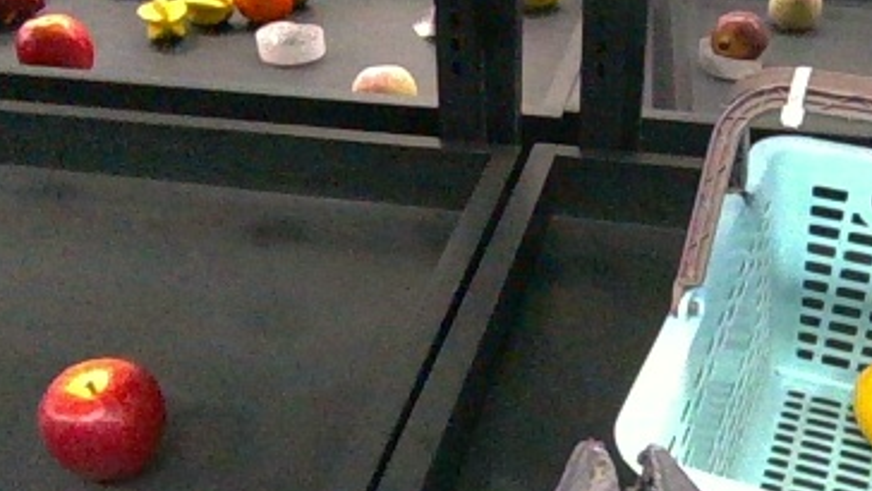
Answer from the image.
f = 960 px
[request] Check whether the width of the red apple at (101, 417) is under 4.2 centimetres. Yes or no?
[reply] No
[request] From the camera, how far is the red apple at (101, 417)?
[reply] 62.4 centimetres
